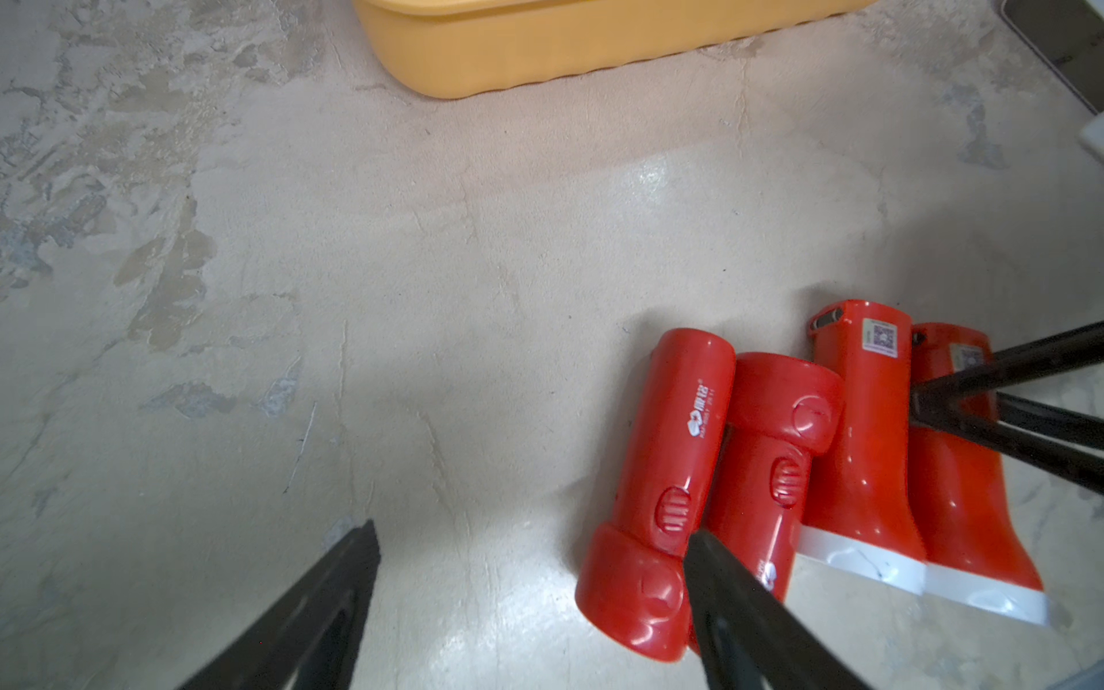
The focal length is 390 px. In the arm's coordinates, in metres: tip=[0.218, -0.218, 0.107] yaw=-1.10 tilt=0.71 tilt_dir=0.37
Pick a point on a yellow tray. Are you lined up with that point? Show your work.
Yellow tray: at (457, 49)
Going straight down, the gripper lands at: (520, 495)
Error right in the picture ≈ -0.030 m
Error up in the picture ≈ 0.181 m
Picture right, in the arm's axes = (cos(yaw), sin(yaw)) = (cos(-1.10), sin(-1.10)) = (0.454, -0.891)
Picture up, in the arm's axes = (-sin(yaw), cos(yaw)) = (0.891, 0.454)
Move = error right × picture right + error up × picture up = -0.030 × (0.454, -0.891) + 0.181 × (0.891, 0.454) = (0.148, 0.109) m
Target = tip + move = (0.218, -0.218) + (0.148, 0.109) = (0.366, -0.109) m
Distance to move = √(0.148² + 0.109²) = 0.184 m
Lined up (within 0.02 m)? 0.184 ≥ 0.02, so no
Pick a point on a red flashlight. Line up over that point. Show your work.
Red flashlight: at (630, 590)
Going straight down, the gripper lands at: (520, 495)
Error right in the picture ≈ 0.040 m
Error up in the picture ≈ -0.027 m
Picture right, in the arm's axes = (cos(yaw), sin(yaw)) = (cos(-1.10), sin(-1.10)) = (0.454, -0.891)
Picture up, in the arm's axes = (-sin(yaw), cos(yaw)) = (0.891, 0.454)
Move = error right × picture right + error up × picture up = 0.040 × (0.454, -0.891) + (-0.027) × (0.891, 0.454) = (-0.006, -0.048) m
Target = tip + move = (0.218, -0.218) + (-0.006, -0.048) = (0.212, -0.266) m
Distance to move = √((-0.006)² + (-0.048)²) = 0.048 m
Already lined up (within 0.02 m)? 0.048 ≥ 0.02, so no
